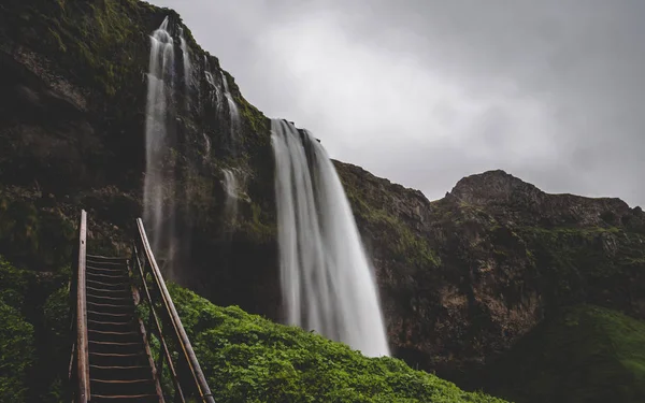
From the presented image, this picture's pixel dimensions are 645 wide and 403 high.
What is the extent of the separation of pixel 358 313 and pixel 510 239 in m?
19.1

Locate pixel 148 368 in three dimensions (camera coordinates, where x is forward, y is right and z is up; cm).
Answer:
(536, -234, -224)

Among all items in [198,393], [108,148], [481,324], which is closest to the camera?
[198,393]

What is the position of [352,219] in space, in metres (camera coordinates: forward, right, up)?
(23.97, 1.78, -1.10)

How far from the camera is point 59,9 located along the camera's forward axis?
42.8 feet

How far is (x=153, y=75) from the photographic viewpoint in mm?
15852

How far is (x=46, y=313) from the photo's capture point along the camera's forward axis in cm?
732

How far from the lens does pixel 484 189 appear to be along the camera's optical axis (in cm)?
5559

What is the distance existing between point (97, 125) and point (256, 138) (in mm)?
7440

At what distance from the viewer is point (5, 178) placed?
1161 centimetres

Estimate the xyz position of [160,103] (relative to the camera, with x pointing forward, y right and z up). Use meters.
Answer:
(15.85, -6.44, 3.89)

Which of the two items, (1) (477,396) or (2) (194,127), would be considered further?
(2) (194,127)

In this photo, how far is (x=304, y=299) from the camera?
770 inches

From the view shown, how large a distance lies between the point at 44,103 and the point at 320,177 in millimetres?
13283

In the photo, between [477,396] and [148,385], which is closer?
[148,385]

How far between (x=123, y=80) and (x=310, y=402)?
1342 cm

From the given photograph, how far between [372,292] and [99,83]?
1717cm

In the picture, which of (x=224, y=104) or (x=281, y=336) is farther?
(x=224, y=104)

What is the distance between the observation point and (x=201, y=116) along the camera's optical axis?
17.4 m

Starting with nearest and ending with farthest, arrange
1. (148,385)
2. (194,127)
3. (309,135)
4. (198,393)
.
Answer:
(198,393), (148,385), (194,127), (309,135)

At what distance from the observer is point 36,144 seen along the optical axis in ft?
40.5

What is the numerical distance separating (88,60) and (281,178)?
31.0 ft

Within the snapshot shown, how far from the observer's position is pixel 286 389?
261 inches
